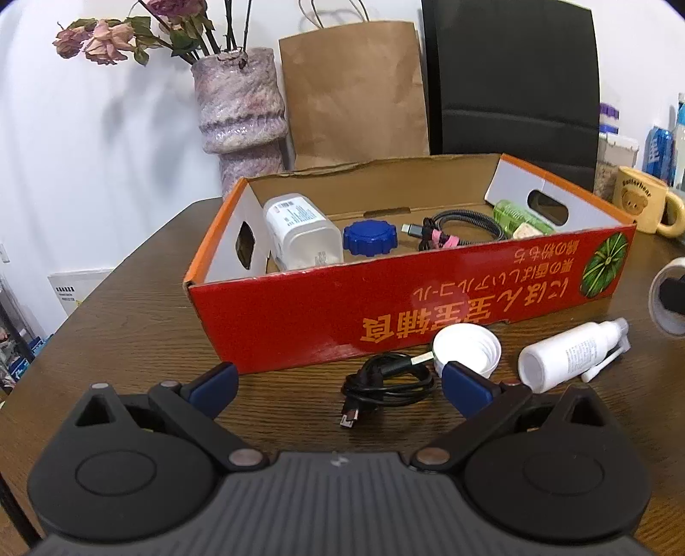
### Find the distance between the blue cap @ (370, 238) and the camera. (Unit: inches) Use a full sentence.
The blue cap @ (370, 238) lies at roughly 11.7 inches from the camera.

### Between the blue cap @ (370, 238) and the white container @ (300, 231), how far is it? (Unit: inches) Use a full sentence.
The white container @ (300, 231) and the blue cap @ (370, 238) are 3.9 inches apart.

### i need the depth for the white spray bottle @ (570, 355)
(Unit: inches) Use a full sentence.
As far as I can tell, the white spray bottle @ (570, 355) is 5.5 inches from the camera.

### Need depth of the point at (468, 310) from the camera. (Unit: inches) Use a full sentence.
The camera sees the point at (468, 310) at a depth of 7.3 inches.

